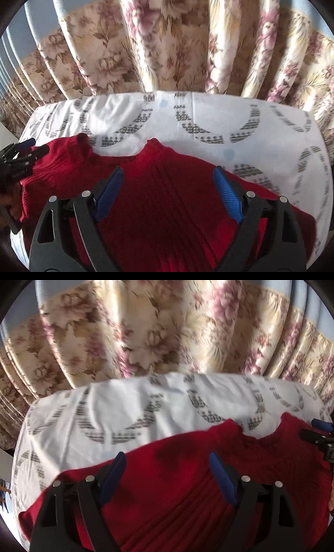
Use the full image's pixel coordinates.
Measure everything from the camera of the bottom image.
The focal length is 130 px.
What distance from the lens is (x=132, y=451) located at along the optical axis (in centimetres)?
14.6

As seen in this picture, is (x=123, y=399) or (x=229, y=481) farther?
(x=123, y=399)

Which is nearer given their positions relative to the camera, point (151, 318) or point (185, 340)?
point (151, 318)

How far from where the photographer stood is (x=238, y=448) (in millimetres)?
134

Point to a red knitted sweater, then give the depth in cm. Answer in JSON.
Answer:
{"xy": [188, 468], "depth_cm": 12.7}

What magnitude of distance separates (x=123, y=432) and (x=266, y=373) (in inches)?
19.82

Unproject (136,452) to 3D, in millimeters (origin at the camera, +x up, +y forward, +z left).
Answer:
(-40, 142, 35)

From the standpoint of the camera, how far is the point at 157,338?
31.7cm

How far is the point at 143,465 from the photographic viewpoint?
0.430ft

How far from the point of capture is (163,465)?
0.428ft

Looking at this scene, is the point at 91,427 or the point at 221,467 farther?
the point at 91,427

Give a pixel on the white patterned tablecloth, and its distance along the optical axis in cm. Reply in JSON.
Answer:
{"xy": [104, 414], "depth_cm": 18.1}

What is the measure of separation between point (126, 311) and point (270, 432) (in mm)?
361

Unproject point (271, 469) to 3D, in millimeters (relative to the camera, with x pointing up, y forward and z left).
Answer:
(-63, 108, -125)

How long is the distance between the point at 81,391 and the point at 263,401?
358 mm

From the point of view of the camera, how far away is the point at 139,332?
258mm

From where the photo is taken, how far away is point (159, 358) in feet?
1.228

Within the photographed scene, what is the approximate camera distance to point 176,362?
16.26 inches

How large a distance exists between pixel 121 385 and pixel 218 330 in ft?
0.836
